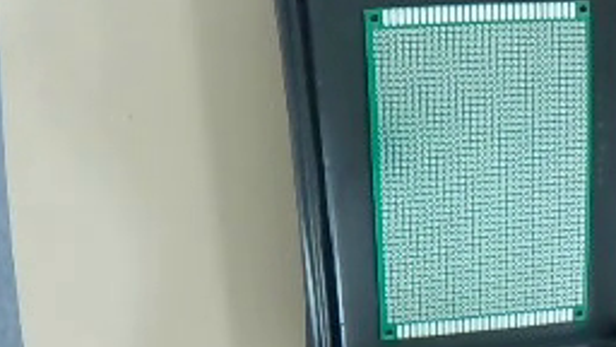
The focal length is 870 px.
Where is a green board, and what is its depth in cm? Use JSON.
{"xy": [480, 85], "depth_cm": 29.1}
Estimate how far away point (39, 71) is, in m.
0.283
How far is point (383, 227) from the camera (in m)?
0.304
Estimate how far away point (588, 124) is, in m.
0.297
